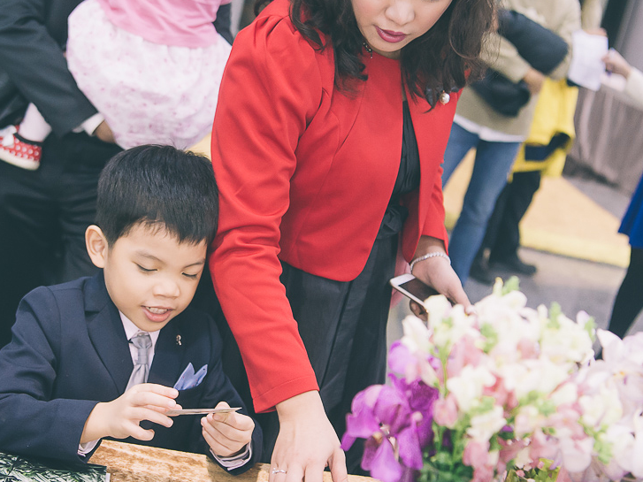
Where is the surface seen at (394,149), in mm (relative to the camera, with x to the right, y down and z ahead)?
(113, -144, 1306)

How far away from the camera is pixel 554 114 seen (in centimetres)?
406

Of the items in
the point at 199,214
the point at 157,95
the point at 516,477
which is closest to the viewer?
the point at 516,477

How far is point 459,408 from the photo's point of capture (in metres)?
0.76

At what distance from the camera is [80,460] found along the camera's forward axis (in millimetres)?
1125

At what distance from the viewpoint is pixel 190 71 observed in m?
1.85

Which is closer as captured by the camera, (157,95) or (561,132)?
(157,95)

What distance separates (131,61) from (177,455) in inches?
35.9

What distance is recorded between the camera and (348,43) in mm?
1243

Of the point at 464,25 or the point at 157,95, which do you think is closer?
the point at 464,25

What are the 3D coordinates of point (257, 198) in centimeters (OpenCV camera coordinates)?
(-9, -6, 117)

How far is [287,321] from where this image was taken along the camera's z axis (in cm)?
115

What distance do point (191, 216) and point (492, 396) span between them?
638mm

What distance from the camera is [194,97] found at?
6.10 feet

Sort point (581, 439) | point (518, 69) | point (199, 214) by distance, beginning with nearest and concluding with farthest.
point (581, 439), point (199, 214), point (518, 69)

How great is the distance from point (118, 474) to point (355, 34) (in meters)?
0.71

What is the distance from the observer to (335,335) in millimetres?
1432

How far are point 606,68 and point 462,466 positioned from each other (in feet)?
11.0

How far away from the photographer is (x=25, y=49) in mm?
1761

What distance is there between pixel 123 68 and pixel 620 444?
1348mm

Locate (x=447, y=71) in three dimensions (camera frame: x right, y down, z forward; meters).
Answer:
(0.21, -0.28, 1.36)

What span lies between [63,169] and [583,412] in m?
1.38

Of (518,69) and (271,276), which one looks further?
(518,69)
